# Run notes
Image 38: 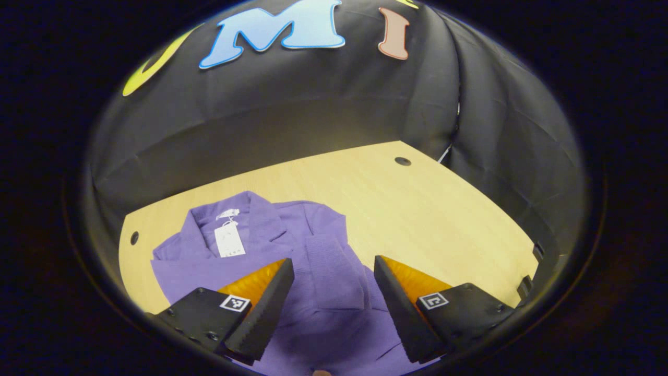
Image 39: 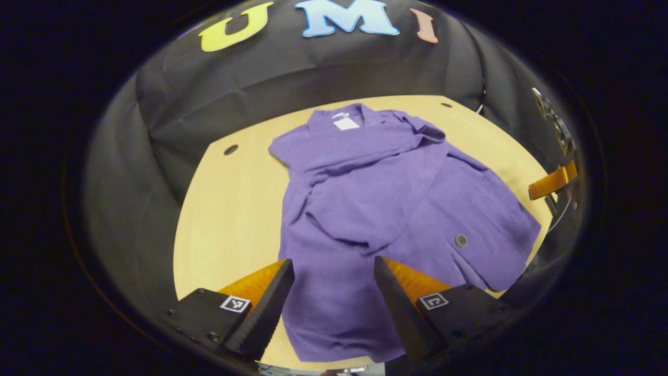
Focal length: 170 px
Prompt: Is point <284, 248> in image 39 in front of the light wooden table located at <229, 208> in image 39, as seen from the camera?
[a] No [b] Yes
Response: [b]

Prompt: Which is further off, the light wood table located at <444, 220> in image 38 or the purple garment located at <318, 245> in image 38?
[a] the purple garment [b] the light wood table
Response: [b]

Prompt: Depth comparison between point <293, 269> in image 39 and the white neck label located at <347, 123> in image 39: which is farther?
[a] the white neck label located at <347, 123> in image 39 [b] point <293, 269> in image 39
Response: [a]

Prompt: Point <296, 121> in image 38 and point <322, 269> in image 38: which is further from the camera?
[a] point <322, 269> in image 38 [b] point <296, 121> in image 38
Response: [b]

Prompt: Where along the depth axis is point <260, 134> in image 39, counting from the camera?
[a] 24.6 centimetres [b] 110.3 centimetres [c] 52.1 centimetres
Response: [c]

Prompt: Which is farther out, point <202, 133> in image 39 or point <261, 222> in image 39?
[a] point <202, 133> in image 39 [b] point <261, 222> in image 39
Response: [a]

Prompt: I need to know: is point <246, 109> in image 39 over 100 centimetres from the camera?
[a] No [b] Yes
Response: [a]

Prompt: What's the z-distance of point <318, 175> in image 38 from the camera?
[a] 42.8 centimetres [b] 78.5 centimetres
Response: [a]

